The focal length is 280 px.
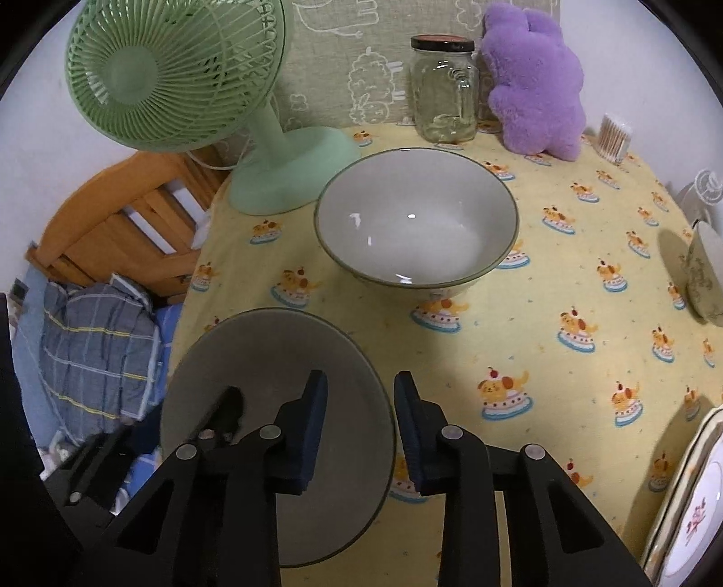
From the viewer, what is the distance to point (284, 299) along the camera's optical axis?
0.734ft

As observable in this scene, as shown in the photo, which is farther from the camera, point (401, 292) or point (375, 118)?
point (375, 118)

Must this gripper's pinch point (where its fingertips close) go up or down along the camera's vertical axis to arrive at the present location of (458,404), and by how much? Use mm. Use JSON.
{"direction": "down", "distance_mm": 25}

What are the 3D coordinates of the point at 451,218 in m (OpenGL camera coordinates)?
(0.069, 0.068, -0.195)

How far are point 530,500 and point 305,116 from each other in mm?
460

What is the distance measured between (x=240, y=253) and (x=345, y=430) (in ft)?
0.688

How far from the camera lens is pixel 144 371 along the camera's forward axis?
1.762ft

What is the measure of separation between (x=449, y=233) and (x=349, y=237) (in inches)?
2.99

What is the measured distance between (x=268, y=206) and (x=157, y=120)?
0.524 feet

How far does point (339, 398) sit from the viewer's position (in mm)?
128

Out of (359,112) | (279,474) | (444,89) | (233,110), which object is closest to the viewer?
(279,474)

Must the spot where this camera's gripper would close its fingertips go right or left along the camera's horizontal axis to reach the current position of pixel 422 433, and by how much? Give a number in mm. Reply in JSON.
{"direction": "right", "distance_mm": 18}

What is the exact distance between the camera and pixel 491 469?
0.064 metres

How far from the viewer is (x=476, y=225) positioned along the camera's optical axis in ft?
0.586

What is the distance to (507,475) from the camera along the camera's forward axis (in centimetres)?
6.2

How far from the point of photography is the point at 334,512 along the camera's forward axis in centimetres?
10.0

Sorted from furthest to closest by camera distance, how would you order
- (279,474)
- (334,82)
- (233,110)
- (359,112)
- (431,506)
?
(359,112)
(334,82)
(233,110)
(431,506)
(279,474)

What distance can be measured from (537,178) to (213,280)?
0.366 metres

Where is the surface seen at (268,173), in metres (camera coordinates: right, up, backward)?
(-0.107, 0.160, -0.288)

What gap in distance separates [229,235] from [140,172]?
0.304 m

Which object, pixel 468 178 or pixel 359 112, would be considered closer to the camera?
pixel 468 178

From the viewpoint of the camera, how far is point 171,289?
27.08 inches

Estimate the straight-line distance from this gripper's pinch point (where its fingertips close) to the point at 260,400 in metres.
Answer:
0.061

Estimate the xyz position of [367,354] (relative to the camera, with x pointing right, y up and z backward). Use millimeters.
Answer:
(5, -31, -190)

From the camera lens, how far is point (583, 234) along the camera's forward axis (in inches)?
7.90

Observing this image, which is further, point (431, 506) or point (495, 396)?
point (495, 396)

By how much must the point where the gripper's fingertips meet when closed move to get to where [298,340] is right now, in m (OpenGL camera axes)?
(-0.031, 0.021, -0.005)
